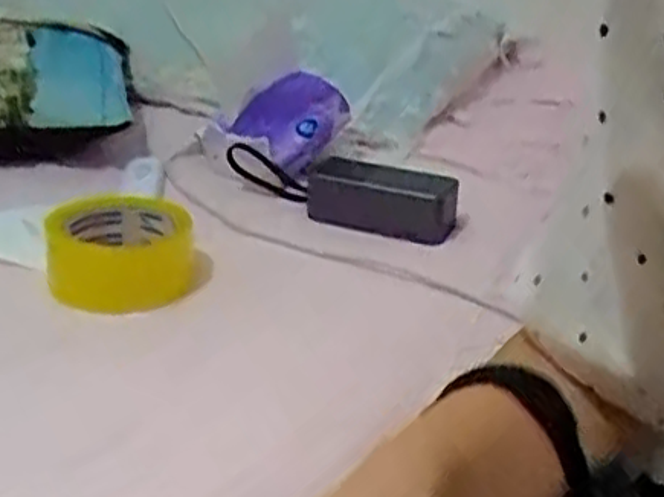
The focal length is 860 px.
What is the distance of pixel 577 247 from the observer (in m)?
0.336

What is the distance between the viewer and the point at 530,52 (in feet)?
3.668

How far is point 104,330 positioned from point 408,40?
1.963 ft

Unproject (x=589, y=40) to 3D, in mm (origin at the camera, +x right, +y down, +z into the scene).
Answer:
(332, -268, 1113)

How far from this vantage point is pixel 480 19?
110.0 cm

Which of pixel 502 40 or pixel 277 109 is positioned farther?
pixel 502 40

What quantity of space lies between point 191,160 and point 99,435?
1.467 ft

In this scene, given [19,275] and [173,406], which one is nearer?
[173,406]

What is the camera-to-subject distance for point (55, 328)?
73.6 centimetres

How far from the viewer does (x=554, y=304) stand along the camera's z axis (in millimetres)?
347

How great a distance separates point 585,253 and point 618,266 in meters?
0.032

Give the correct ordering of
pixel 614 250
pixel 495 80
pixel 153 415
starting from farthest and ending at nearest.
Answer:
pixel 495 80, pixel 153 415, pixel 614 250

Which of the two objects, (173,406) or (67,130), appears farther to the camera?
(67,130)

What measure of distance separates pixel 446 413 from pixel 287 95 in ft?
1.929

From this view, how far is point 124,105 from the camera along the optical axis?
985 mm

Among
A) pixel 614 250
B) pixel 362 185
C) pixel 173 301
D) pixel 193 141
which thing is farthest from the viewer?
pixel 193 141

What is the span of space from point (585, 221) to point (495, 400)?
77 millimetres

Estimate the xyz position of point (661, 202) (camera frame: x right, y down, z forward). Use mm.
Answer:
(108, -15, 283)

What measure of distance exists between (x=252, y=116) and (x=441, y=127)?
0.249 meters

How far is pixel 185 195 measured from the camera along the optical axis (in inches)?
33.36

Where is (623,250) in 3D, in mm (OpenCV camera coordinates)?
(100, 1, 297)

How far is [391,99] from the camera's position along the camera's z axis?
38.53 inches

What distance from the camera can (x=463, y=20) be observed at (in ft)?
3.575
